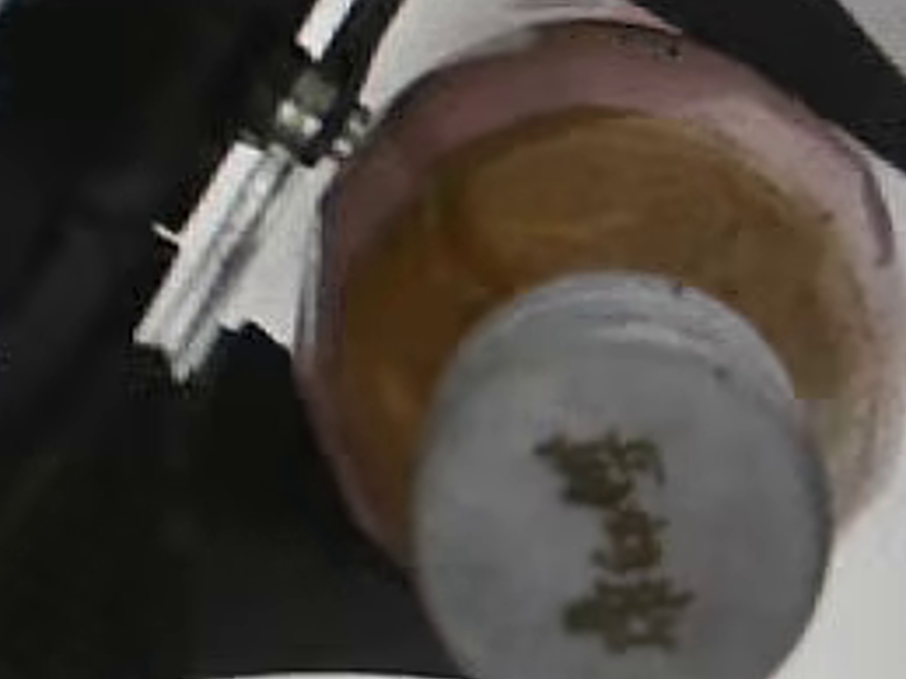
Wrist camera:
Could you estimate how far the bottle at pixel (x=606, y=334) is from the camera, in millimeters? It's about 120 mm away.
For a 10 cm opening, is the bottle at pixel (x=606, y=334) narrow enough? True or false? True
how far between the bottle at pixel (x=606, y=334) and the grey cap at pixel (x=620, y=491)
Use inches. Around 0.4 in, point to point.
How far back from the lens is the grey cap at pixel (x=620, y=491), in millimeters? Maybe 119 mm.
